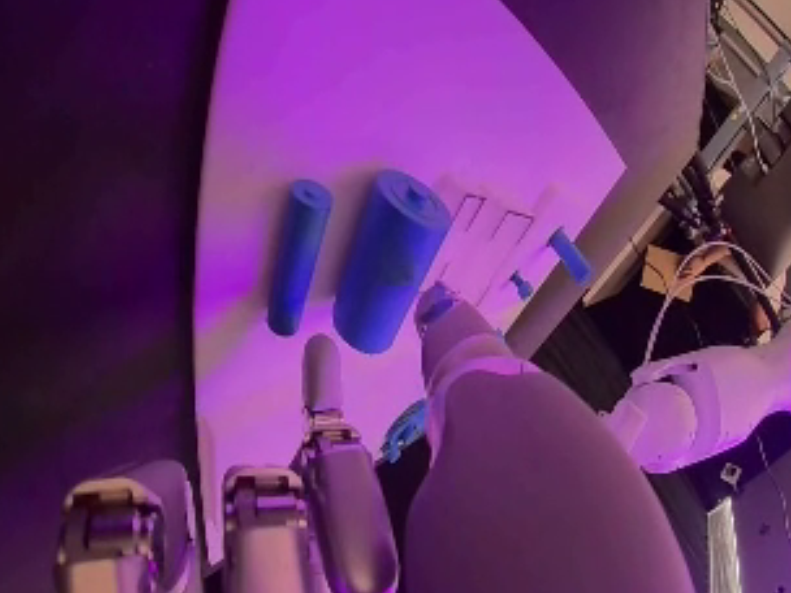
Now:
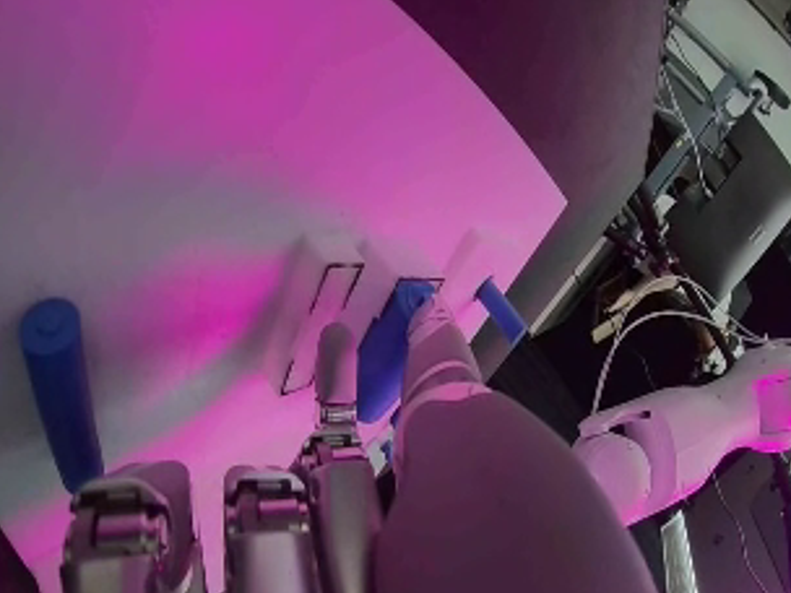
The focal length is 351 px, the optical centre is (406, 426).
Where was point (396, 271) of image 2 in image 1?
[505, 205]
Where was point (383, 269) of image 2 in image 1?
[496, 203]
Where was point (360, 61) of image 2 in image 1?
[494, 55]
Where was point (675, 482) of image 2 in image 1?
[719, 432]
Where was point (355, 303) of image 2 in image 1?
[474, 231]
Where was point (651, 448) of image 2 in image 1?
[698, 398]
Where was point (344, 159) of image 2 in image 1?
[477, 121]
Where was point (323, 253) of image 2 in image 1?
[460, 186]
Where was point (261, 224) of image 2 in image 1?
[423, 159]
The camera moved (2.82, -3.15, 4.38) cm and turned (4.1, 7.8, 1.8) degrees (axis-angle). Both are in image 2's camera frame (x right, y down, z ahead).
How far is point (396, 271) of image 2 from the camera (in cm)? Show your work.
Same point in image 1: (505, 205)
Lens distortion: too large to triangulate
Depth: about 13.0 cm
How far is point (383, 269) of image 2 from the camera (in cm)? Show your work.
Same point in image 1: (496, 203)
Lens distortion: too large to triangulate
Depth: about 12.6 cm
